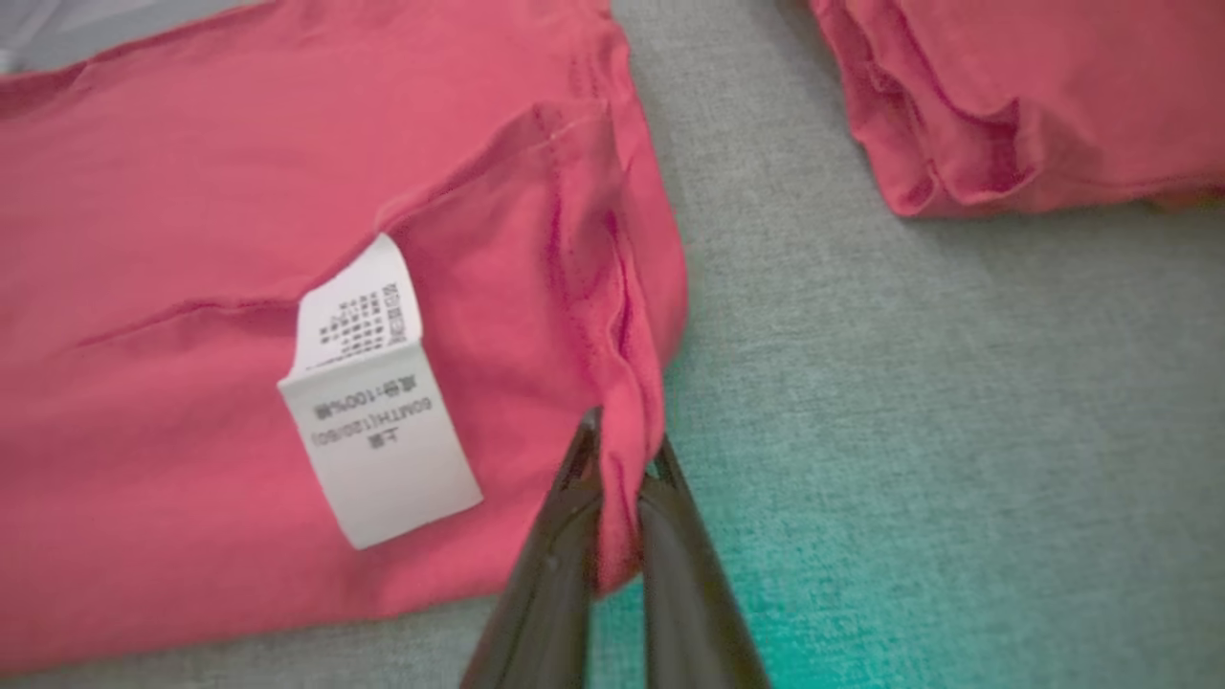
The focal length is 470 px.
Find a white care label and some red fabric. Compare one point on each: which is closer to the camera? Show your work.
White care label: at (359, 386), depth ≈ 8.7 cm
Red fabric: at (295, 127), depth ≈ 14.9 cm
Compare the depths: 8.7 < 14.9
Closer to the camera: white care label
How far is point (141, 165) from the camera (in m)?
0.148
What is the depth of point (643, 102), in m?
0.143
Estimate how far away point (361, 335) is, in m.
0.092
